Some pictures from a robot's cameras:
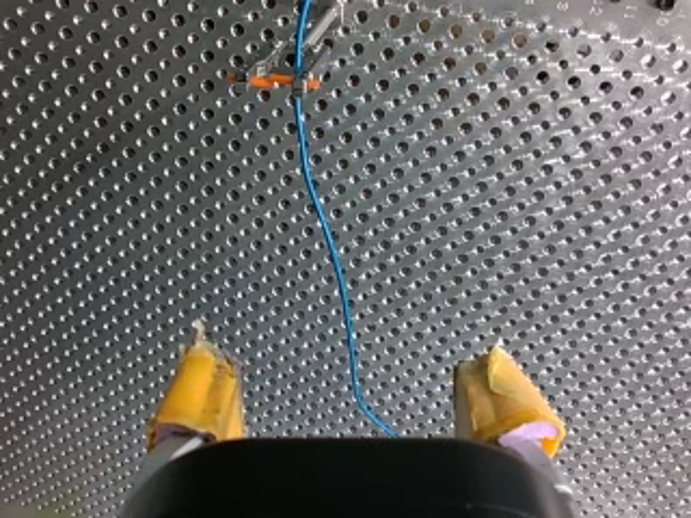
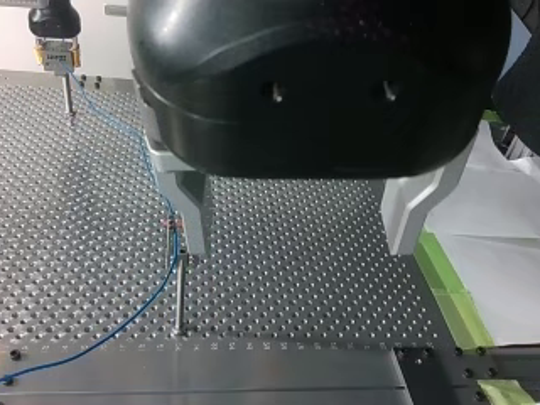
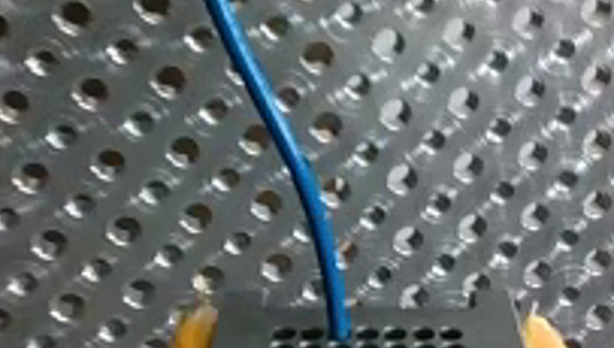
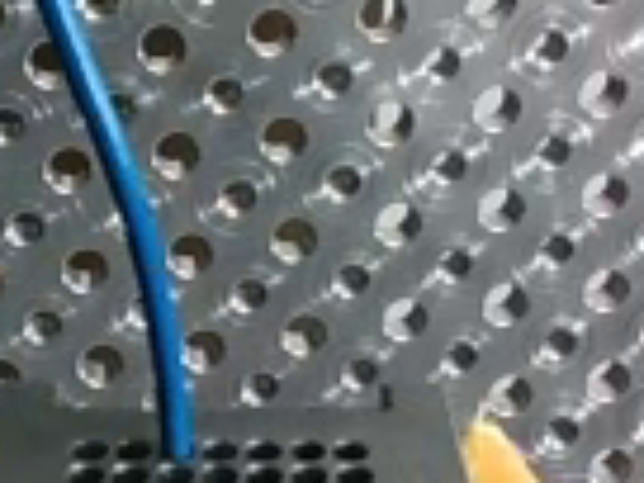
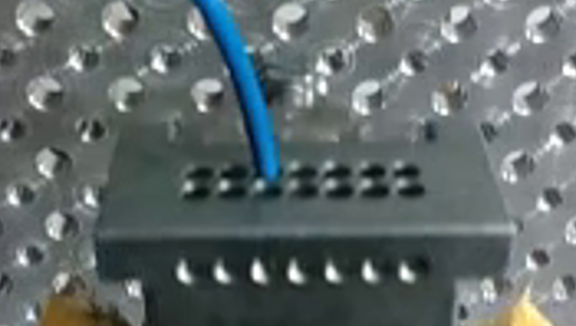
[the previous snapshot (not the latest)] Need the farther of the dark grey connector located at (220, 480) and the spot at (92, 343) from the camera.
the spot at (92, 343)
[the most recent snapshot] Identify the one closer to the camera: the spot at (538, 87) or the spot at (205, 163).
the spot at (205, 163)
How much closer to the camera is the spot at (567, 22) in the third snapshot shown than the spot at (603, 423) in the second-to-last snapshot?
4.1 cm
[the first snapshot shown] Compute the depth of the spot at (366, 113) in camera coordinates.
approximately 44.9 cm
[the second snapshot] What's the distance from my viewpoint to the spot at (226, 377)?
approximately 54.3 cm
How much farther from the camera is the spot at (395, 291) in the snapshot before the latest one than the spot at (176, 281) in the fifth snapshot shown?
17.5 cm
